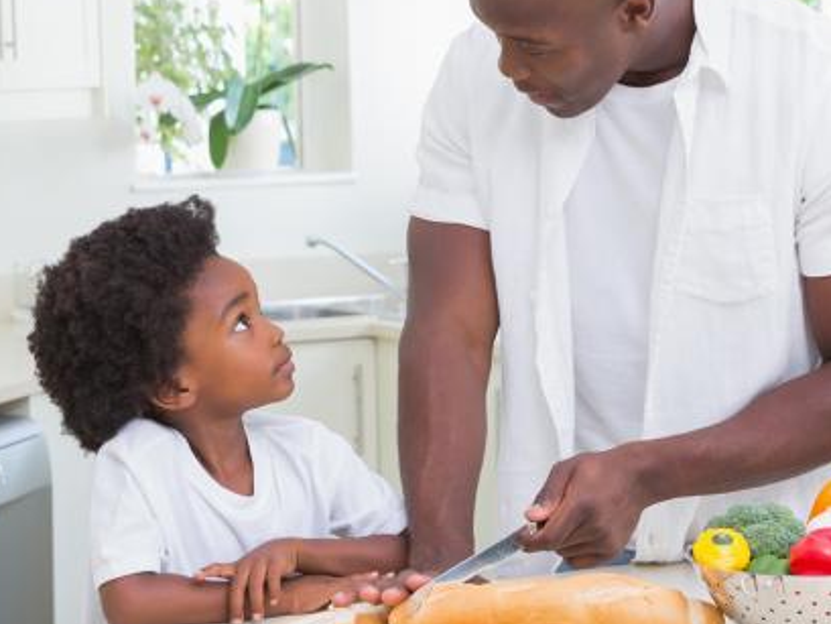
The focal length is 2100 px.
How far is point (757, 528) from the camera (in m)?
1.595
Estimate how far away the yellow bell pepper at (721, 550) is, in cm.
158.5
